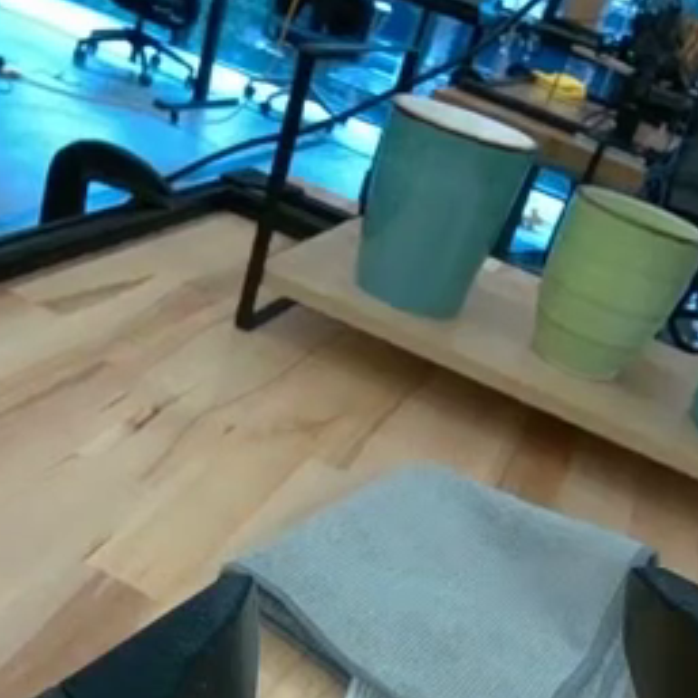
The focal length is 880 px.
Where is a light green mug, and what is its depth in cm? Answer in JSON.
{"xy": [617, 283], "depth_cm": 53.2}
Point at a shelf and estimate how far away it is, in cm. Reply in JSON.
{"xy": [416, 332], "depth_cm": 55.4}
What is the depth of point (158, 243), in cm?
67.1
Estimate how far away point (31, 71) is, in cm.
420.2
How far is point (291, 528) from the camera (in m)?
0.386
